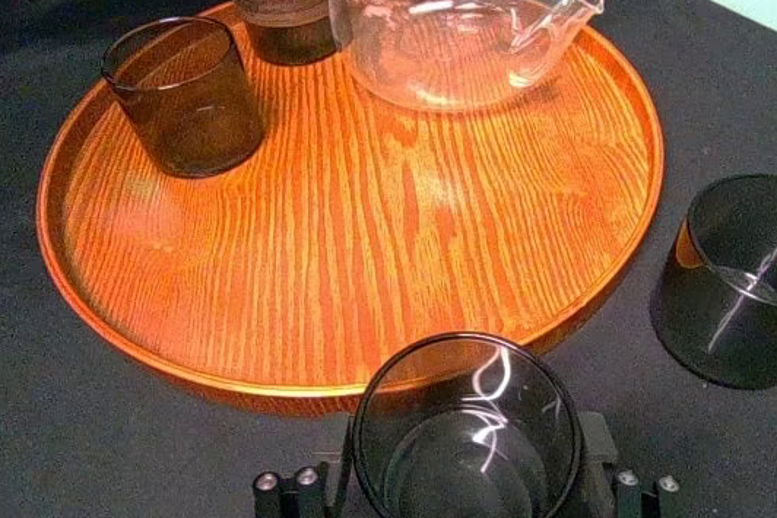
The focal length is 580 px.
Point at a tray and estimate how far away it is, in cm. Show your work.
Position in the image: (409, 221)
Opposite edges: (39, 191), (646, 231)
Size in the image = √((646 - 39)² + (231 - 191)²) = 608 px
Physical size ≈ 30.1 cm
Depth = focal length × physical size / size in the image = 580 × 30.1 / 608 = 28.7 cm
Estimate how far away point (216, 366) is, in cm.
24.0
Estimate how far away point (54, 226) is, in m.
0.284
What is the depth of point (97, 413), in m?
0.232
